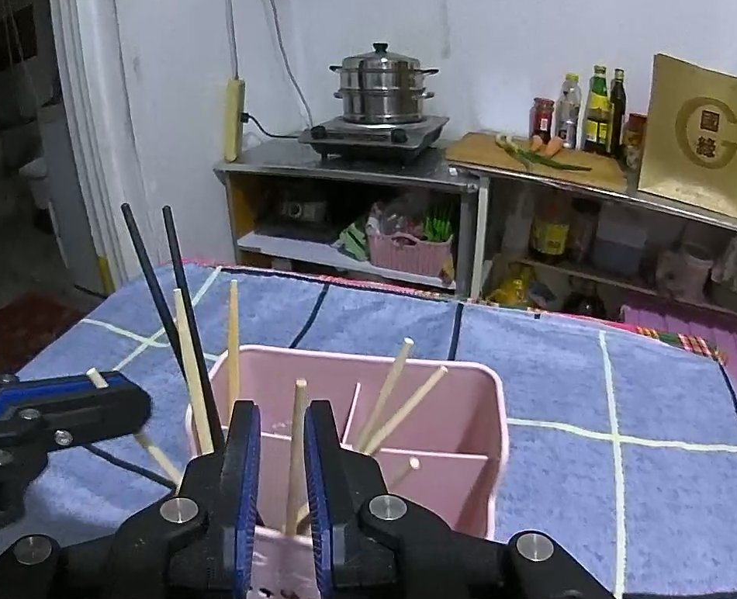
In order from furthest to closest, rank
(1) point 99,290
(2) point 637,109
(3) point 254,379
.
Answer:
(1) point 99,290, (2) point 637,109, (3) point 254,379

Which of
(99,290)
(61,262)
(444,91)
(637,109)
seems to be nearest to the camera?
(637,109)

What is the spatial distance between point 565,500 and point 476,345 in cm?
19.4

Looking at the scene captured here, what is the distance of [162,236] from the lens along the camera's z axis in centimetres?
118.6

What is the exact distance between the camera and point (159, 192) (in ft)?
3.70

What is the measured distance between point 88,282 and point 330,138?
4.244 feet

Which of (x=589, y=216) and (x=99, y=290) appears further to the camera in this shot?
(x=99, y=290)

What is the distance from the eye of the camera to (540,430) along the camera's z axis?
0.38 meters

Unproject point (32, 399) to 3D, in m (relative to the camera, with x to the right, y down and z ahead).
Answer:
(-0.104, 0.032, 0.120)

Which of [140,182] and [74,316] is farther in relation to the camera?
[74,316]

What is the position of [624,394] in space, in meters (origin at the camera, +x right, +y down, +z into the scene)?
(0.256, 0.090, 0.414)

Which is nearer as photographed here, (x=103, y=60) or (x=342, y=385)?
(x=342, y=385)

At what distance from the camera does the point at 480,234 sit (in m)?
1.14

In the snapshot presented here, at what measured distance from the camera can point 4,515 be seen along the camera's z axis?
80 millimetres

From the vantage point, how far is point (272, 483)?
0.762 feet

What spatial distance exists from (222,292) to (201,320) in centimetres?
6.2

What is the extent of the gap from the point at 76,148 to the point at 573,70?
146.3 cm

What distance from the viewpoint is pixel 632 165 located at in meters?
1.11

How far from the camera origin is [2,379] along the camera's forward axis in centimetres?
12.9

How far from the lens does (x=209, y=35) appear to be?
1.12 meters

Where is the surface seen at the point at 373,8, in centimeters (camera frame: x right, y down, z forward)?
(5.7, -94.8, 136.7)

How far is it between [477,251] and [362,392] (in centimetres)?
95.9

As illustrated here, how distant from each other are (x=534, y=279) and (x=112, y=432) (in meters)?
1.49
